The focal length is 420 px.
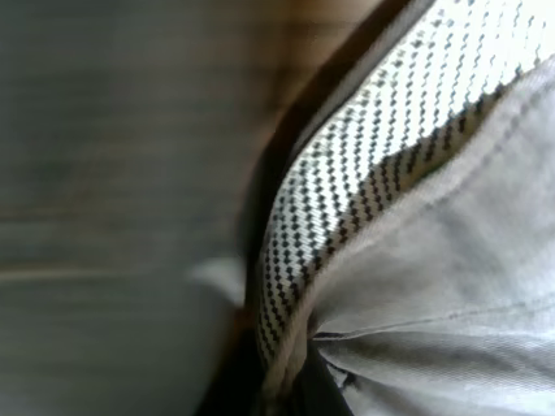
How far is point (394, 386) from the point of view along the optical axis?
0.330ft

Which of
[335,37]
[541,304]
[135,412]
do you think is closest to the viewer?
[335,37]

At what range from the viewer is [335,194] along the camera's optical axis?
0.07 m

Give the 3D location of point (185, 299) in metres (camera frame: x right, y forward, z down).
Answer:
(-0.020, 0.092, 0.020)

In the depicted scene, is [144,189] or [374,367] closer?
[144,189]

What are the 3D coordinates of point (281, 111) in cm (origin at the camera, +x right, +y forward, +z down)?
(0.1, 6.7, -1.6)

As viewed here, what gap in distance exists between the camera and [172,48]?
64 mm

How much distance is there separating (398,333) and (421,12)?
0.06 m

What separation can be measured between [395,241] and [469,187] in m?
0.02

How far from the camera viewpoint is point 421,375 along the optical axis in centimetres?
9.6

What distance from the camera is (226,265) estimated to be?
85mm

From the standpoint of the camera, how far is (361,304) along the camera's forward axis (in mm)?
85

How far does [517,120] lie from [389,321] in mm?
46

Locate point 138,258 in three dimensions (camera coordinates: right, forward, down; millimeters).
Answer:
(-28, 85, 10)

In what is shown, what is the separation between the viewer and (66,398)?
0.12m

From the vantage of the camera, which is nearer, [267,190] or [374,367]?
[267,190]

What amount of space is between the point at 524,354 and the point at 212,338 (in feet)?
0.23

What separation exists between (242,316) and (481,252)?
5.1cm

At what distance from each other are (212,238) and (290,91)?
0.106ft

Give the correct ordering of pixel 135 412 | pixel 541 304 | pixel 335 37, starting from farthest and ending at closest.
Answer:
pixel 135 412 > pixel 541 304 > pixel 335 37

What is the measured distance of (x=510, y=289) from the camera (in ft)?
0.26

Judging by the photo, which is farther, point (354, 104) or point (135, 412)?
point (135, 412)

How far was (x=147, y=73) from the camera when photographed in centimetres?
6.7
